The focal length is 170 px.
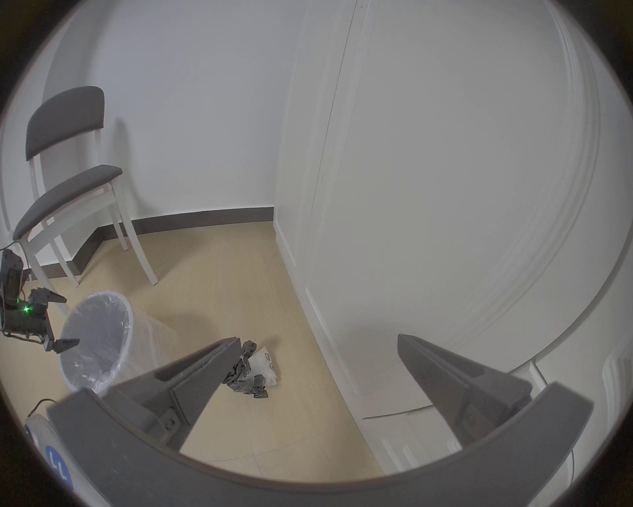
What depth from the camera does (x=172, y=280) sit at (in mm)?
544

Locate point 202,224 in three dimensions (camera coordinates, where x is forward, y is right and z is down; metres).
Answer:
(0.838, -0.638, -0.166)

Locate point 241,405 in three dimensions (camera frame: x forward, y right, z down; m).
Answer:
(0.317, -0.189, 0.374)

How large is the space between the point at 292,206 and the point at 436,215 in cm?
42.9

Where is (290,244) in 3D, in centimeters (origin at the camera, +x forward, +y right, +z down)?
(56.1, -8.6, -3.4)

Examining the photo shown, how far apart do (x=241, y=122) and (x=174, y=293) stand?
30.21 inches

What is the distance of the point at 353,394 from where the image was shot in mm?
297

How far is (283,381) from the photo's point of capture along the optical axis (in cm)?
39.3

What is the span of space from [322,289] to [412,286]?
23.2 centimetres

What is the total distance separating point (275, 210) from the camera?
738mm

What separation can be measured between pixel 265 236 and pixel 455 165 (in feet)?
2.85

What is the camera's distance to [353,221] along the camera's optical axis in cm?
25.0

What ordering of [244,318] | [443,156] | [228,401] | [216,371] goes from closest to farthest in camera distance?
1. [216,371]
2. [443,156]
3. [228,401]
4. [244,318]

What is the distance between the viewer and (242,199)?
2.794ft

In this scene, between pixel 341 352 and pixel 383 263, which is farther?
pixel 341 352

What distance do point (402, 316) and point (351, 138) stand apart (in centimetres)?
25.4

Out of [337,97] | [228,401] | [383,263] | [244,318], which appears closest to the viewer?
[383,263]

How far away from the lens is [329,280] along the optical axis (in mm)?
344

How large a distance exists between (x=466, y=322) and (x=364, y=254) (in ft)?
0.49

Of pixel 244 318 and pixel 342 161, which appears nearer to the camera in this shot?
pixel 342 161

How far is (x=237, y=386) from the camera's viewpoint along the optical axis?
0.914ft

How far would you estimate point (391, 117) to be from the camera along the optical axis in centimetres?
15.4

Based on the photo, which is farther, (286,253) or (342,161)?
(286,253)
